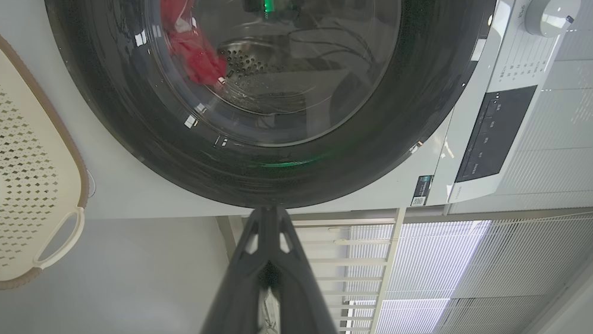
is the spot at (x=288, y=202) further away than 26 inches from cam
no

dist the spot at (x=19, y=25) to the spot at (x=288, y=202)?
16.7 inches

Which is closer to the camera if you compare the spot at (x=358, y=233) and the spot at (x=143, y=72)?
the spot at (x=143, y=72)

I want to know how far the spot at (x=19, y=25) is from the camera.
12.4 inches

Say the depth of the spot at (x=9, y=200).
15.9 inches

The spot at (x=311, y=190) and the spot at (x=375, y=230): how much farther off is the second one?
50.6 inches

